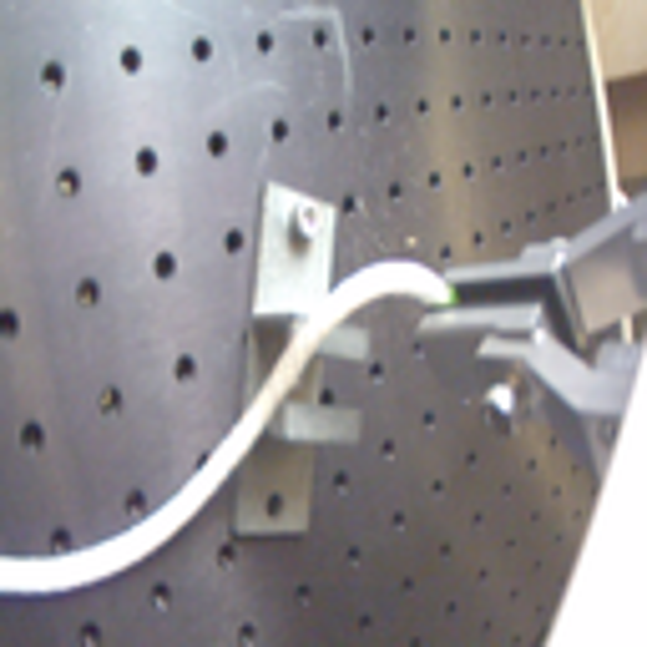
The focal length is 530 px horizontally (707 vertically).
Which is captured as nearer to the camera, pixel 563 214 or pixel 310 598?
pixel 310 598

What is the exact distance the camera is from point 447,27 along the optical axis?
0.773 ft

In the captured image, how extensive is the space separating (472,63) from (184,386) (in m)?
0.18

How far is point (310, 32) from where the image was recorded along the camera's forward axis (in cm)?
19.0

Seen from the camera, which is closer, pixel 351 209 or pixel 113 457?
pixel 113 457

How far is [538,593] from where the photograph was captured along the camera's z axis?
0.29m

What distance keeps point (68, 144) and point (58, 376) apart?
0.168ft

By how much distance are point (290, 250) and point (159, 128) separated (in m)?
0.06

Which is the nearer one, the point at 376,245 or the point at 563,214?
the point at 376,245

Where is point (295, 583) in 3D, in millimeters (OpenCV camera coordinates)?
(-12, 72, 190)

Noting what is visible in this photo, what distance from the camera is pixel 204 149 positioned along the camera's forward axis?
16.7 cm

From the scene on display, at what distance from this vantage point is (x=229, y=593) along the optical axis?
17.3 cm

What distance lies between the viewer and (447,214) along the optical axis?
0.23 m

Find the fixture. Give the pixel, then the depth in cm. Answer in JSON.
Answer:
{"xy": [285, 381], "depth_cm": 15.2}

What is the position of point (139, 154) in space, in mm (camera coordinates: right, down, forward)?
(-60, -41, 158)

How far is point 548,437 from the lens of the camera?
290 millimetres

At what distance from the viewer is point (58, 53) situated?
0.14 m

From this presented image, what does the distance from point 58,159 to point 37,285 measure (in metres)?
0.03
